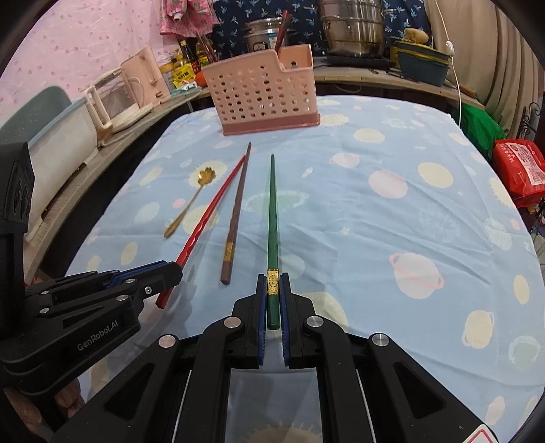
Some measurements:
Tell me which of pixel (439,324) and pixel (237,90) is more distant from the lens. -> pixel (237,90)
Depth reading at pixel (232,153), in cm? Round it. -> 32 cm
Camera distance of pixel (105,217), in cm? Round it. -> 30 cm
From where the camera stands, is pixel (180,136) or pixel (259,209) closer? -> pixel (259,209)
